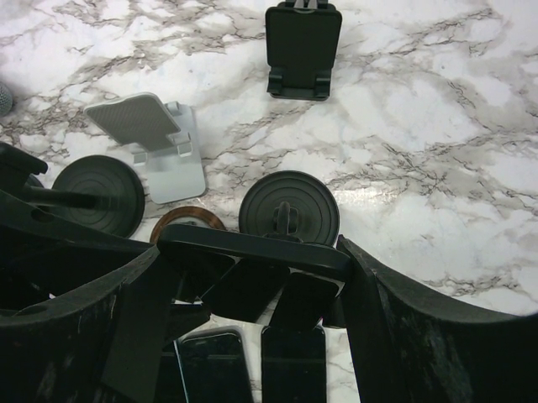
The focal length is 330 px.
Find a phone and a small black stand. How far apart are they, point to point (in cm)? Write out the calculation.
Phone: at (294, 361), depth ≈ 36.1 cm
Small black stand: at (303, 27), depth ≈ 29.8 cm
Offset across the image ≈ 33.4 cm
Depth offset = 36.1 − 29.8 = 6.3 cm
Total distance = √(offset across the image² + depth offset²) = √(33.4² + 6.3²) = 34.0 cm
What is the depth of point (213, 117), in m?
0.392
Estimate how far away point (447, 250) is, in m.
0.365
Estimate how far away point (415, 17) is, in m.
0.383
